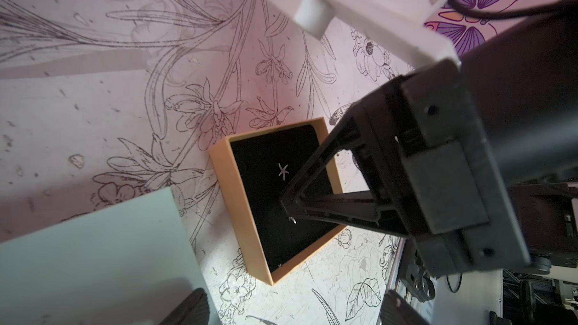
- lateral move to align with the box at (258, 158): left: 0.025m
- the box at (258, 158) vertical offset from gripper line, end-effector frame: up: 0.035m
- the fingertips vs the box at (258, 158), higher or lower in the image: lower
